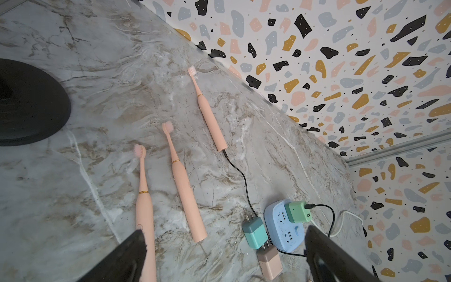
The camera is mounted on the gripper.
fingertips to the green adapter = 0.324 m
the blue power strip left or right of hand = Right
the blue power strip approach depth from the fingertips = 0.174 m
